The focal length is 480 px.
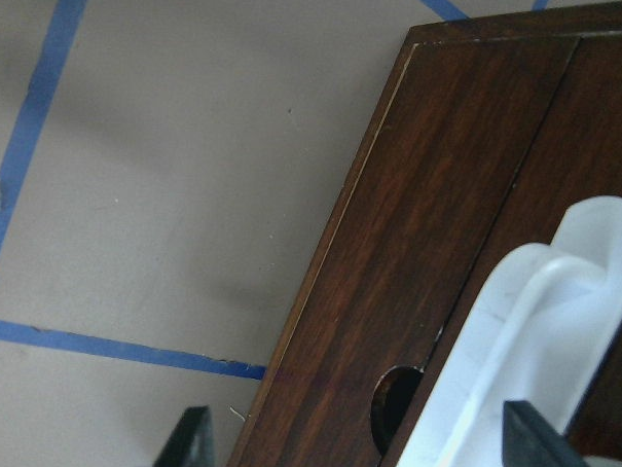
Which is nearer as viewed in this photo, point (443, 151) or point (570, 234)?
point (570, 234)

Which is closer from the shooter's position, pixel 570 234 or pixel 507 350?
pixel 507 350

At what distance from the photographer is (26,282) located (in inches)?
8.95

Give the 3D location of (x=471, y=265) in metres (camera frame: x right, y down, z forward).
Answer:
(0.063, 0.013, 0.185)

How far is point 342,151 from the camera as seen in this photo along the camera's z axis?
27.6 centimetres

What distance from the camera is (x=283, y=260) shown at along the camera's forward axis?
0.282 m

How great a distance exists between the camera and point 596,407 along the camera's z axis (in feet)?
0.431

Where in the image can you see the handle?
[522,343]

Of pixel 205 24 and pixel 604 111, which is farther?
pixel 205 24

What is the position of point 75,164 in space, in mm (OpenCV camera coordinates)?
(-108, -32, 221)

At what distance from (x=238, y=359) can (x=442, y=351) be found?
0.145m

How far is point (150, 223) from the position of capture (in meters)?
0.243

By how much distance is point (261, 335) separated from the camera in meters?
0.292

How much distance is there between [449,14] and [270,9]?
111 millimetres

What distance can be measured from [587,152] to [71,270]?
0.746 ft

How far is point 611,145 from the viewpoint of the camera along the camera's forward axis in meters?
0.150

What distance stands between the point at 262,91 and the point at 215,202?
6.3cm

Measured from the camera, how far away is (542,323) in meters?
0.146
